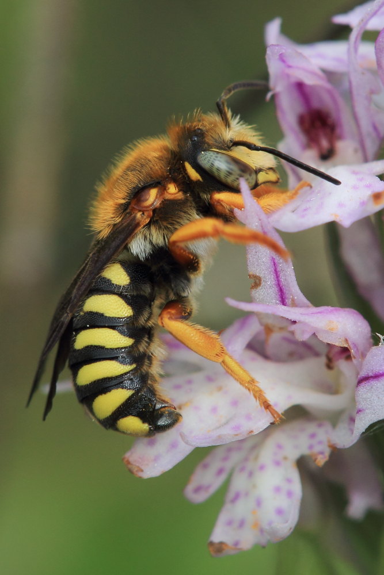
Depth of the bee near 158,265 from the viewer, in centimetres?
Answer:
~3.9 centimetres
